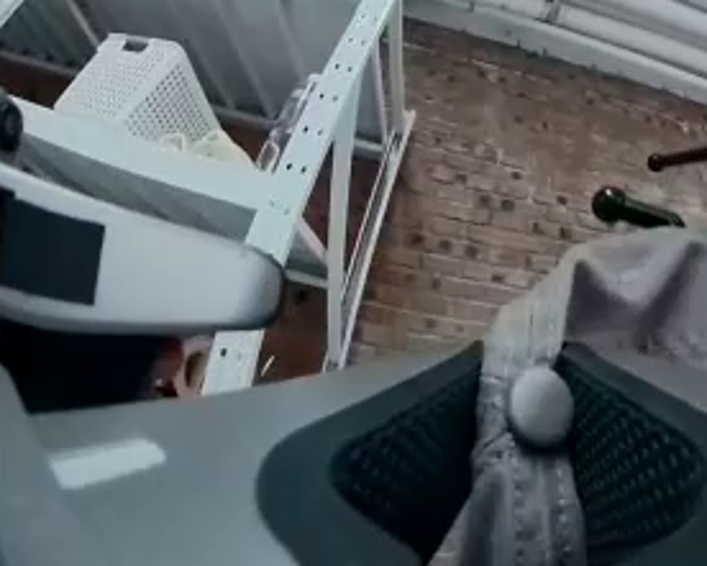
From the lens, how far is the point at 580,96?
1188mm

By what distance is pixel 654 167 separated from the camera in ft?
1.022

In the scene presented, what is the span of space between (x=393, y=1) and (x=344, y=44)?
14.0 cm

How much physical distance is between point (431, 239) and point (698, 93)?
53.55 inches

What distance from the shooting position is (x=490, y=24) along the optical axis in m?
1.219

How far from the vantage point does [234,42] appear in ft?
2.914

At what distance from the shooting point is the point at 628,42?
954 mm

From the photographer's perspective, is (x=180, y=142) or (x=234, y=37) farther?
(x=234, y=37)

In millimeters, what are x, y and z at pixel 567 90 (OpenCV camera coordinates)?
(786, -724, 1199)

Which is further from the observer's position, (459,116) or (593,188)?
(459,116)

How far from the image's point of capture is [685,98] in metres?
1.111

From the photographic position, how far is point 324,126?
52.8cm

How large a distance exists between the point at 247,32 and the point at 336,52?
1.384ft

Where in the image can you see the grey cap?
[664, 298]

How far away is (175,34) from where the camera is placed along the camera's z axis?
929 mm

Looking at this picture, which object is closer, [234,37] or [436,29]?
[234,37]

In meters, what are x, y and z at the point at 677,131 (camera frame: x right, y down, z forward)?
(1.266, -0.550, 1.090)

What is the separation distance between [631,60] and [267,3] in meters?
1.275
